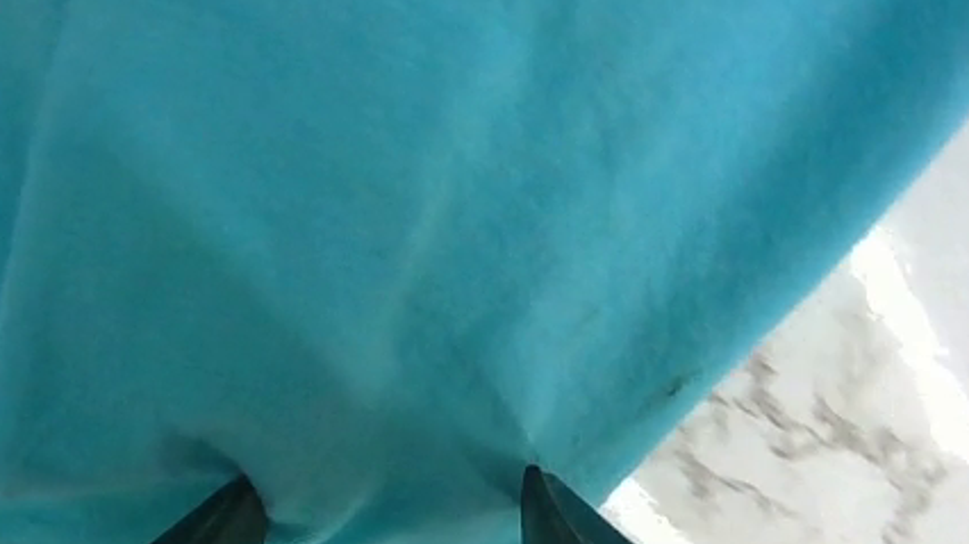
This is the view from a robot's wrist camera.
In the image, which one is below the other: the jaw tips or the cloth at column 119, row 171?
The jaw tips.

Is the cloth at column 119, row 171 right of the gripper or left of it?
Left.

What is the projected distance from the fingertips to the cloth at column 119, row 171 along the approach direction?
1.4 cm.

